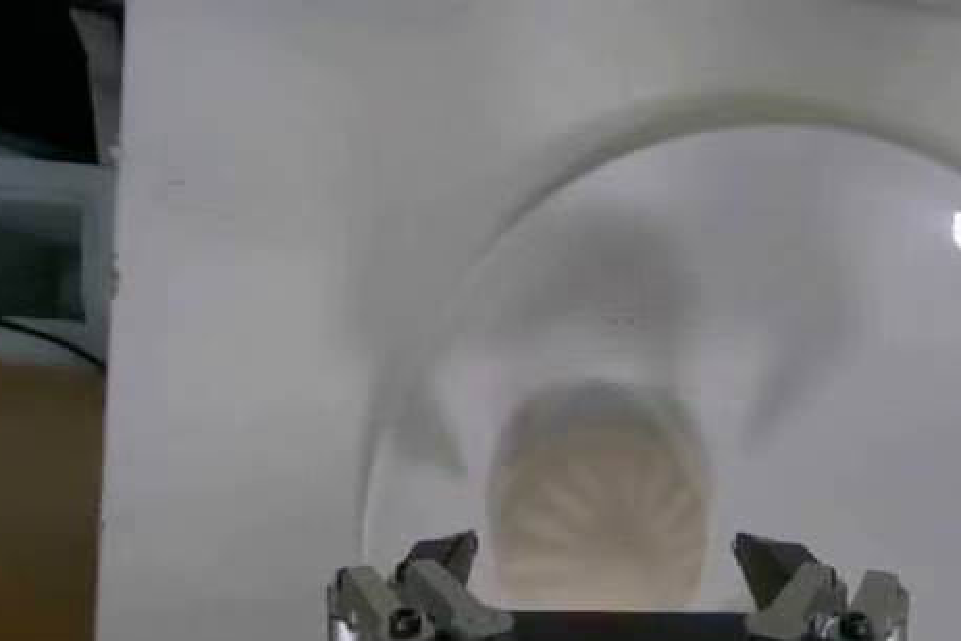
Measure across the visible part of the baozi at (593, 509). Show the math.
Actual span ≈ 8.6 cm
Opposite edges: (489, 509), (706, 509)
Span in pixels = 706 - 489 = 217 px
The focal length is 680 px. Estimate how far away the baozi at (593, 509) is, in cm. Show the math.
Depth = focal length × actual span / span in pixels = 680 × 8.6 / 217 = 26.9 cm
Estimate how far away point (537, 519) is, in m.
0.265
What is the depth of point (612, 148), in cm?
27.3
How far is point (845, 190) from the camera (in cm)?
26.2
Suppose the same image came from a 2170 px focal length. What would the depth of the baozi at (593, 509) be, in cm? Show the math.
Depth = focal length × actual span / span in pixels = 2170 × 8.6 / 217 = 86.0 cm
